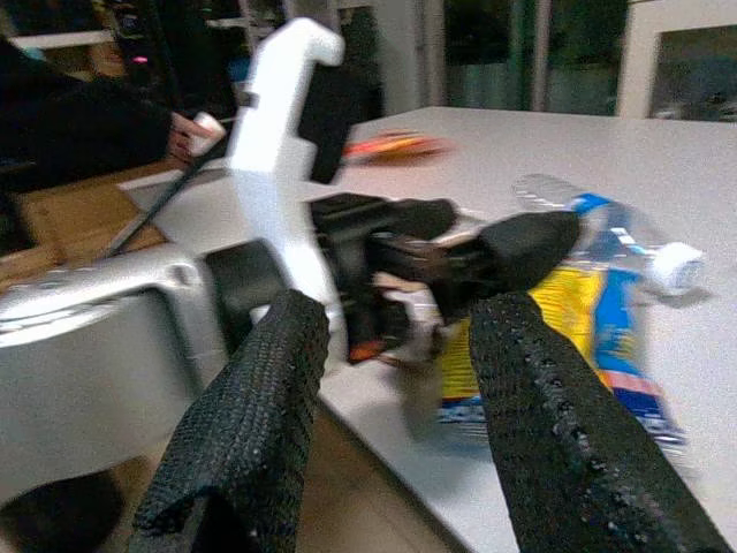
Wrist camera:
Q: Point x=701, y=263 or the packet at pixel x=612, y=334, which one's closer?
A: the packet at pixel x=612, y=334
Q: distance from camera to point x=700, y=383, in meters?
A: 0.223 meters
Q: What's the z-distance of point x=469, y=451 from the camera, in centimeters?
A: 20.6 centimeters
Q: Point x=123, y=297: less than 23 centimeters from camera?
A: yes
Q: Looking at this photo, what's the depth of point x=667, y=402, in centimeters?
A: 21.3 centimeters
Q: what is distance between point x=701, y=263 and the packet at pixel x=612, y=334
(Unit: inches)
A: 5.7 inches
